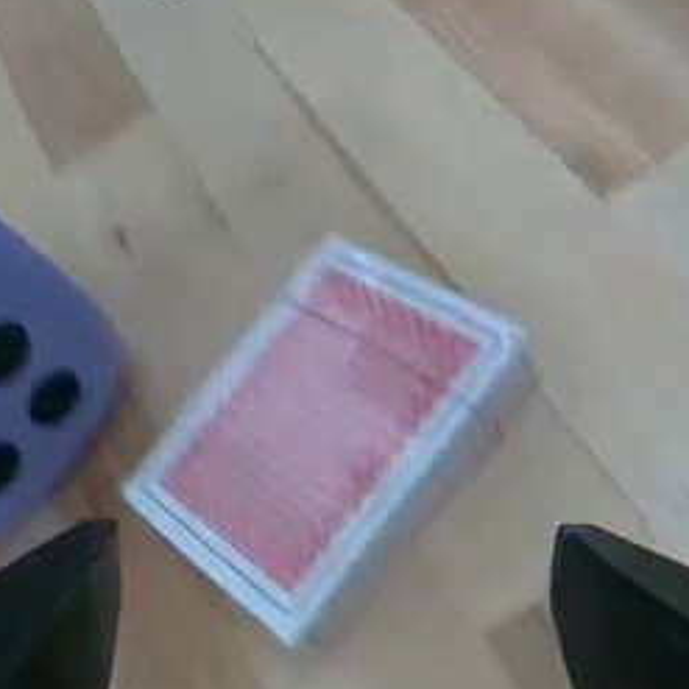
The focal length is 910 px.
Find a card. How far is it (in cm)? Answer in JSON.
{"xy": [322, 433], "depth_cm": 22.7}
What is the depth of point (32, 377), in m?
0.25
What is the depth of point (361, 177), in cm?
27.9
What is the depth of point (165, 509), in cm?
23.7
